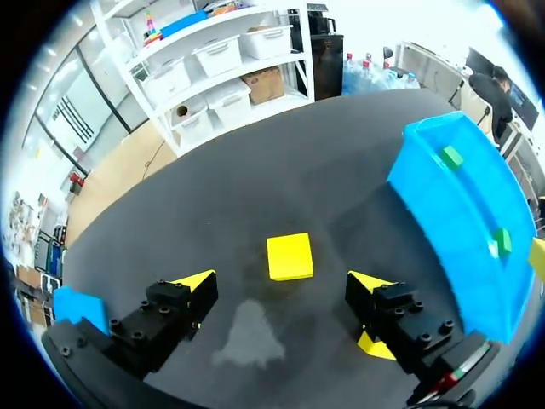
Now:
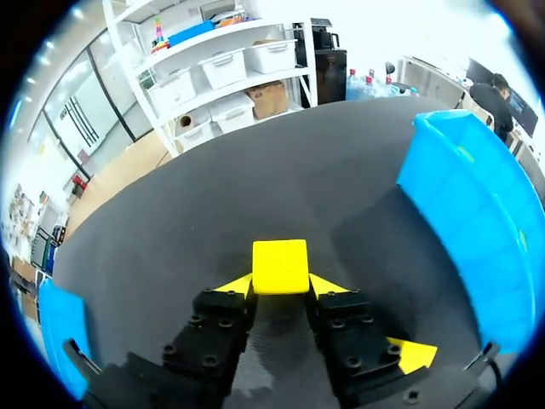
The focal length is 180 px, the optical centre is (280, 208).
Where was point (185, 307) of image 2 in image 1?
hidden
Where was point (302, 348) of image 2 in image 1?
[306, 324]
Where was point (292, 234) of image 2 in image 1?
[295, 228]
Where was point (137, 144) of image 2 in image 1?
[133, 135]
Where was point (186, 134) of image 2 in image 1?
[183, 123]
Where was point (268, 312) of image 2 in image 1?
[278, 294]
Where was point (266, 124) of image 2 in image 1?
[264, 123]
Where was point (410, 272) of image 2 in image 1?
[395, 261]
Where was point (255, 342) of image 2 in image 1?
[268, 321]
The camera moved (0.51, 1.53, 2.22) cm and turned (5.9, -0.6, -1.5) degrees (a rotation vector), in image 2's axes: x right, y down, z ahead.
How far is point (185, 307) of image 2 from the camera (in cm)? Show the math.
In image 1: hidden, so can't triangulate
Depth ≈ 11.2 cm
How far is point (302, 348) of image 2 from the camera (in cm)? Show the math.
In image 1: (306, 324)
Lens distortion: too large to triangulate
Depth ≈ 9.0 cm
